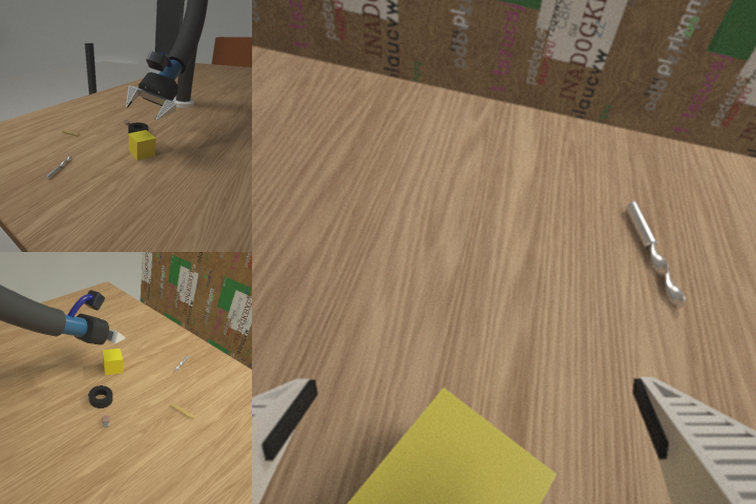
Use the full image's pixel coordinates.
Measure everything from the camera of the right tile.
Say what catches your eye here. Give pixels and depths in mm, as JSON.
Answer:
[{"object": "block", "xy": [449, 482], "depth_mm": 142}]

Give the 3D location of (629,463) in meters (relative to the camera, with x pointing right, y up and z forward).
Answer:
(0.059, -0.099, 0.203)

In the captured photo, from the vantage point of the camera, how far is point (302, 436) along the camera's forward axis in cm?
18.8

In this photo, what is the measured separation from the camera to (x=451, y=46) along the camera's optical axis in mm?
546

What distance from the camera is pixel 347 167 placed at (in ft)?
0.959

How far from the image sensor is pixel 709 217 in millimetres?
324

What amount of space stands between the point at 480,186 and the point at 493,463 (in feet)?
0.638

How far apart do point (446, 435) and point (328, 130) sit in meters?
0.244

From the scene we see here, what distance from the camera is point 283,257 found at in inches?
9.49

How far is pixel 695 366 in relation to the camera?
0.241m

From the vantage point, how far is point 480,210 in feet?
0.944

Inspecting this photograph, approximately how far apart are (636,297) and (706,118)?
0.427 m

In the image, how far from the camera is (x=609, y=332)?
9.67 inches

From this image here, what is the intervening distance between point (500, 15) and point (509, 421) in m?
0.472

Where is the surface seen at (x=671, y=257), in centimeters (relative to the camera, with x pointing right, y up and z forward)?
(11.3, -0.3, 29.1)
